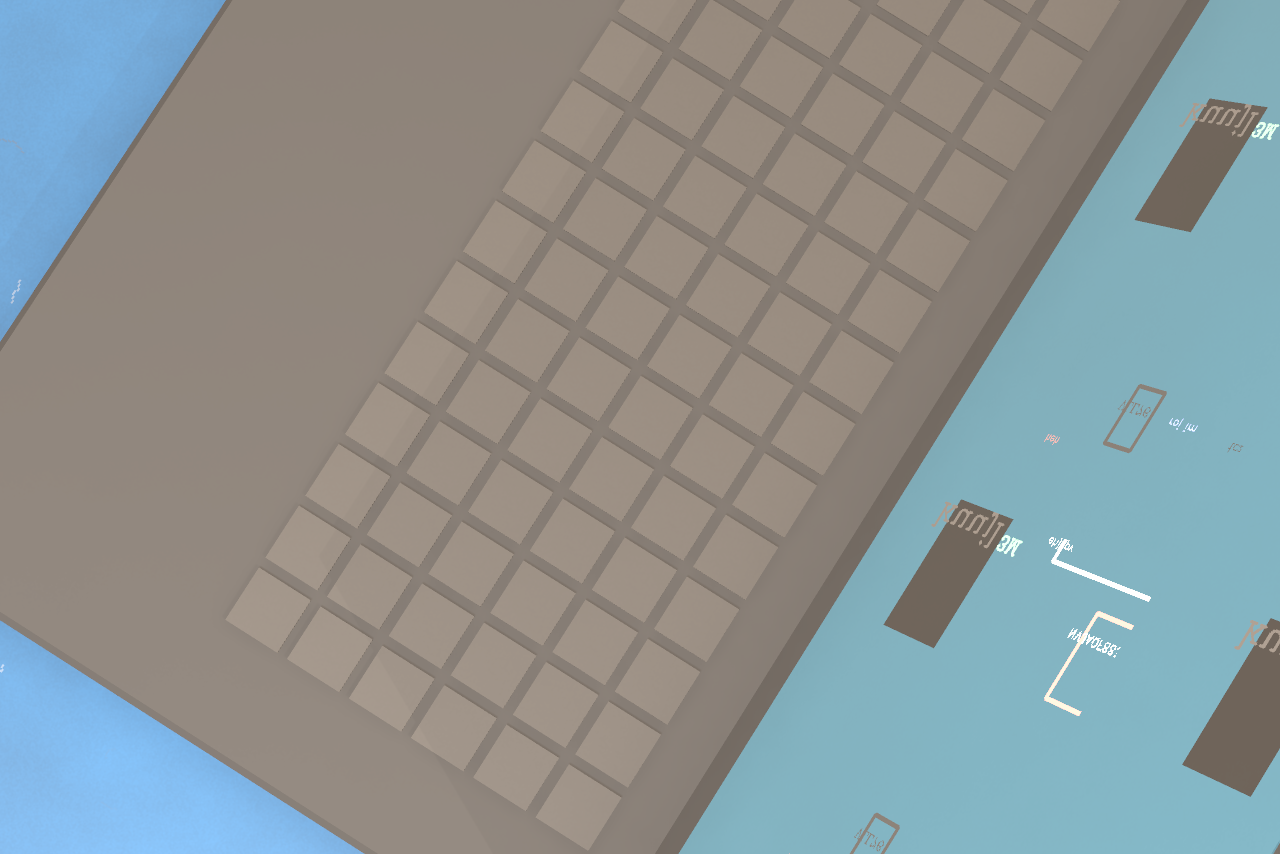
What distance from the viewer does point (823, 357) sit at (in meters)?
0.780

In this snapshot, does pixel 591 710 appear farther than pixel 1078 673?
Yes

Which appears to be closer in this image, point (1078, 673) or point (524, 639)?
point (1078, 673)

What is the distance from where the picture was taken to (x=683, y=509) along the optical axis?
0.775m

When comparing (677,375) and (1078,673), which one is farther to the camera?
(677,375)

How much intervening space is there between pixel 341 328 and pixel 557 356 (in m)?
0.057

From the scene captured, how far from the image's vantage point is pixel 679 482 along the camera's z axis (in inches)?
30.58

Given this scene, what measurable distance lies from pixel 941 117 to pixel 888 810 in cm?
19.2

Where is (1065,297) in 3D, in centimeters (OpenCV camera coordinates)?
(10.8, -3.3, 76.0)

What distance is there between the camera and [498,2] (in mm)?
792

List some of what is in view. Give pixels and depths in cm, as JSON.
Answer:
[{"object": "laptop", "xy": [683, 424], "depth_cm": 77.9}]

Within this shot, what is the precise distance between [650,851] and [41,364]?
20.3cm

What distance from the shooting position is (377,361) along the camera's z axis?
2.562 feet

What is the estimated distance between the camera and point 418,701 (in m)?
0.769

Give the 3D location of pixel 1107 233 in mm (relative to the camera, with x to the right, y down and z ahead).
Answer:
(119, -49, 761)

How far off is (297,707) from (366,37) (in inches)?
6.98

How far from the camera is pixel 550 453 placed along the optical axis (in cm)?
77.7

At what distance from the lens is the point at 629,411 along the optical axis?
2.552 ft
